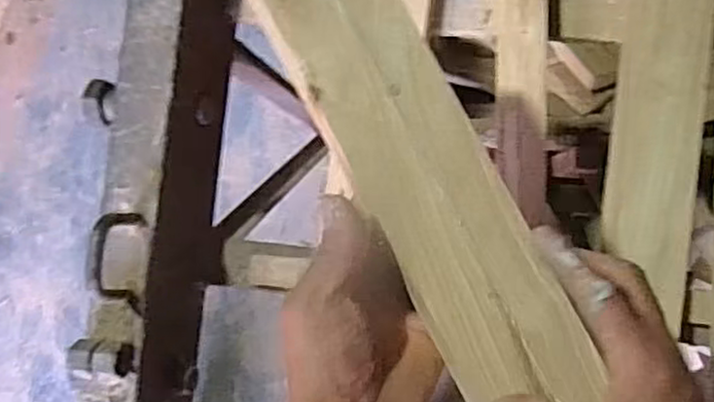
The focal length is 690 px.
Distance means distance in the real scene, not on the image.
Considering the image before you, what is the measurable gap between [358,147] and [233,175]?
1.131 metres

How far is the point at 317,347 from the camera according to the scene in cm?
34.9

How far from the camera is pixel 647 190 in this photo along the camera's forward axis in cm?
57.6

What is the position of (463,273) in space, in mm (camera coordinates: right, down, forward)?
(60, 40, 375)

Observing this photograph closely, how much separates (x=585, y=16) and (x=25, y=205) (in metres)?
1.303

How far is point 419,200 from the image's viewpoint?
38.2cm

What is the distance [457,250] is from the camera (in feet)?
1.235

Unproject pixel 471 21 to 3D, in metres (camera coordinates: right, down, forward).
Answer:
(0.114, -0.172, 0.667)

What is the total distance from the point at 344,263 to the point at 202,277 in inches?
15.93

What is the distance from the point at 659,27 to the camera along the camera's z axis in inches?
23.03

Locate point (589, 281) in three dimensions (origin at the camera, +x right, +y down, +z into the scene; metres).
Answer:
(0.114, 0.039, 0.321)

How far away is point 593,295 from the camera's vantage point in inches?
12.53

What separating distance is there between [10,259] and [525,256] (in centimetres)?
145.2

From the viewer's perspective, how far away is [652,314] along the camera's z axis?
0.331 meters

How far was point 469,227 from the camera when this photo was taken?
379 mm

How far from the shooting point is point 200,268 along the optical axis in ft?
2.424
